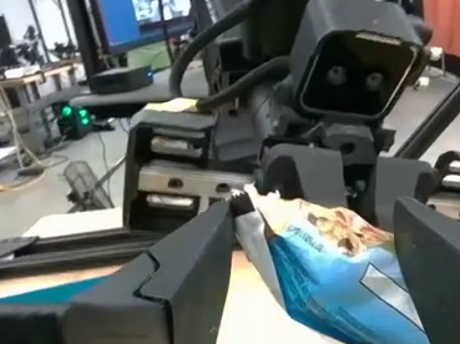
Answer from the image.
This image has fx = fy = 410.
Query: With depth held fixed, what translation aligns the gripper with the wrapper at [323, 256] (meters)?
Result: The offset is 0.004 metres right and 0.013 metres down.
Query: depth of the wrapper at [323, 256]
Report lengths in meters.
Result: It's about 0.112 metres away.
